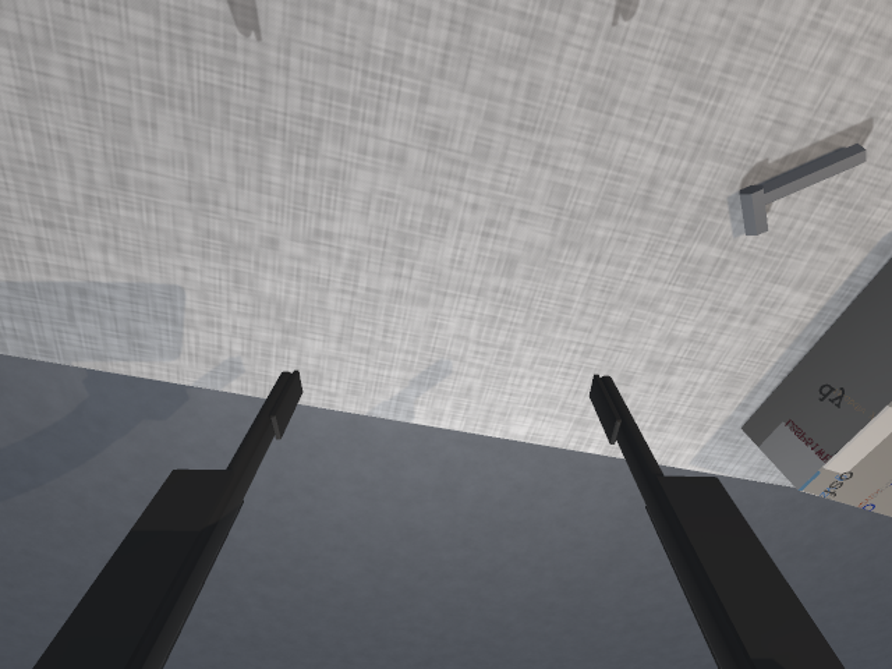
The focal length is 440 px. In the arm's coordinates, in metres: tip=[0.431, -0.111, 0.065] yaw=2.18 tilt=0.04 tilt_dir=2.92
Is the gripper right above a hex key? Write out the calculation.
Hex key: pixel (792, 183)
Spot straight below the gripper: (442, 294)
Error right in the picture ~ 0.145 m
Error up in the picture ~ 0.055 m
Picture right, in the arm's axes = (cos(yaw), sin(yaw)) = (cos(2.18), sin(2.18)) = (-0.572, 0.820)
Picture up, in the arm's axes = (-sin(yaw), cos(yaw)) = (-0.820, -0.572)
Move = error right * picture right + error up * picture up = 0.145 * (-0.572, 0.820) + 0.055 * (-0.820, -0.572) = (-0.128, 0.087) m
Goal = tip + move = (0.431, -0.111) + (-0.128, 0.087) = (0.303, -0.024) m
Length of the move = sqrt((-0.128)**2 + 0.087**2) = 0.155 m
Lined up (within 0.02 m)? 0.155 >= 0.02, so no
